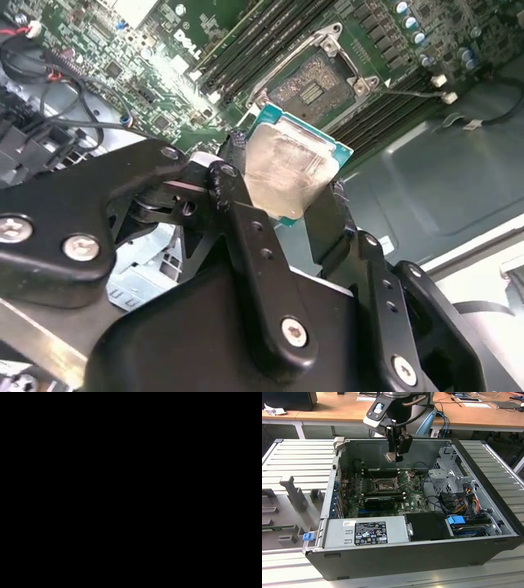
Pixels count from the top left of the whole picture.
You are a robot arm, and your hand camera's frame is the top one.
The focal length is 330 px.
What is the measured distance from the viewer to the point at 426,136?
294 millimetres

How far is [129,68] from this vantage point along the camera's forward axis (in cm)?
27.7

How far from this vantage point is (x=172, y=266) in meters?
0.330

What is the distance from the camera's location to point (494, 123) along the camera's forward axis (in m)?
0.245

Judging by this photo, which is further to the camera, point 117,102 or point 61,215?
point 117,102

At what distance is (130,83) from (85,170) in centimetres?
23.6

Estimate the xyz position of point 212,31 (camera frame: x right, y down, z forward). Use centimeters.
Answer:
(-3.9, -13.2, 26.1)

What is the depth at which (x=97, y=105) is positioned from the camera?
1.011ft

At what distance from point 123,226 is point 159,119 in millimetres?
230

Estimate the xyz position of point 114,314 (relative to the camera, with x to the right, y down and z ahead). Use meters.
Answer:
(-0.028, 0.023, 0.062)

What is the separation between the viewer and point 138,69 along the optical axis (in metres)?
0.278

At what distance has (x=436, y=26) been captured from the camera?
25.6 cm

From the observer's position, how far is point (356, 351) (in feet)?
0.244

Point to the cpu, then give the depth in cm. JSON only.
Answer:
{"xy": [286, 171], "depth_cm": 14.5}

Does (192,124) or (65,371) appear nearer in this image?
(65,371)

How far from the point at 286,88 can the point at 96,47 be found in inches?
6.43

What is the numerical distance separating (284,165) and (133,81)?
20.5cm

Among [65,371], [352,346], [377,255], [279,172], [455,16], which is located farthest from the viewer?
[455,16]
